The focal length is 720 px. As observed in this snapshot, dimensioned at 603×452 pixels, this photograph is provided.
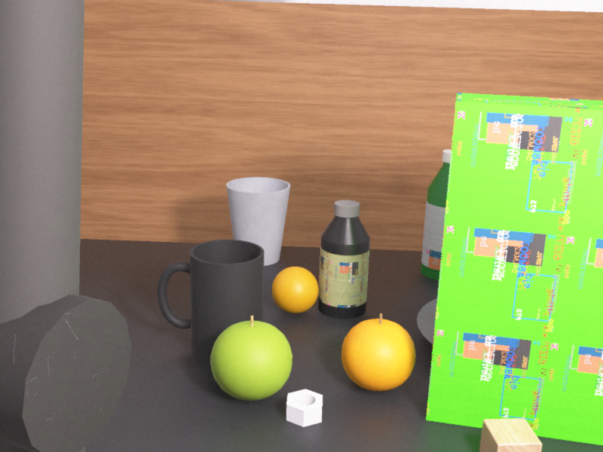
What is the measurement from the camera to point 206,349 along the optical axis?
0.755m

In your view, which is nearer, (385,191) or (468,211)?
(468,211)

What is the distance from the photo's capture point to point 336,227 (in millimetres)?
850

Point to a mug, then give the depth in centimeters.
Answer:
(218, 290), 73.0 centimeters

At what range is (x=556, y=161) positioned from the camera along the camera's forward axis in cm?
57.4

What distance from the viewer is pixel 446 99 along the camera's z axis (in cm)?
131.1

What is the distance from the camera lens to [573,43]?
127.4 centimetres

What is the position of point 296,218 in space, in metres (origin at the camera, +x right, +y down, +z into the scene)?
(-0.009, -0.014, 1.389)

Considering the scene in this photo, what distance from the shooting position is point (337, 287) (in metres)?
0.860

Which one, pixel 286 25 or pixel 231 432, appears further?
pixel 286 25

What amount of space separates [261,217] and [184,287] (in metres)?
0.145

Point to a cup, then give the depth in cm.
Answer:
[259,212], 99.7 cm

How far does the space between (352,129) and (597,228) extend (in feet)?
2.575

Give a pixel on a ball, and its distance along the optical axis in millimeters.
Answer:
(295,290), 851 millimeters

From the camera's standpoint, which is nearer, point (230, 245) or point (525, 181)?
point (525, 181)

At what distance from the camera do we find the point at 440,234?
3.215ft

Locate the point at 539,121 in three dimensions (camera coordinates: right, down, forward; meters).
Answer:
(0.187, -0.082, 0.568)

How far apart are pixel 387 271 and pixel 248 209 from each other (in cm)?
21.5

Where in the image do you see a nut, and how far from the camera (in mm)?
(304,407), 651 mm

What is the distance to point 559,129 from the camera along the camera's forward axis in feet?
1.858

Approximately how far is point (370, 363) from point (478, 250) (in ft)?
0.511
